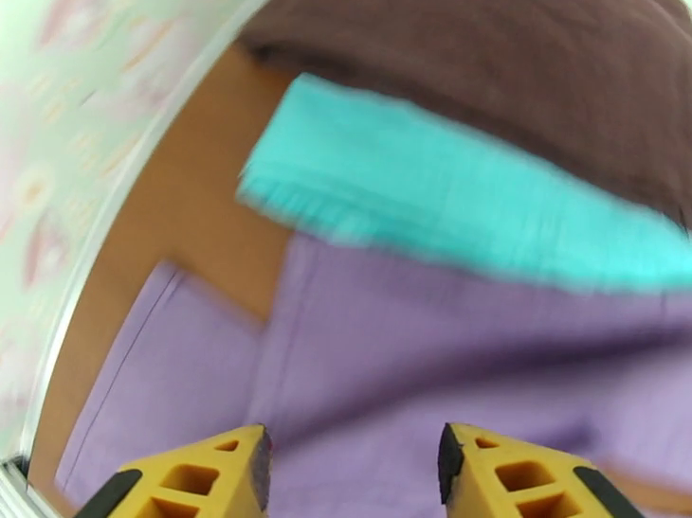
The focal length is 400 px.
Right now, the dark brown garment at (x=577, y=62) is 8.7in from the gripper tips.
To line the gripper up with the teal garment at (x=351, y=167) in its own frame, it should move 0.3in to the left and 0.9in up.
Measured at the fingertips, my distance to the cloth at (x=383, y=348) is 4.9in.
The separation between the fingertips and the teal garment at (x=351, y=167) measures 5.9in.
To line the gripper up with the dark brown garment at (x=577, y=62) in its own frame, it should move 4.9in to the right and 3.5in up.
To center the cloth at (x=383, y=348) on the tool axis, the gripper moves 0.4in to the right and 2.6in down.
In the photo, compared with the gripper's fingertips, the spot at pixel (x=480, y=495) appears lower.
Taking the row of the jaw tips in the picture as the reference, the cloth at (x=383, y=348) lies above it.
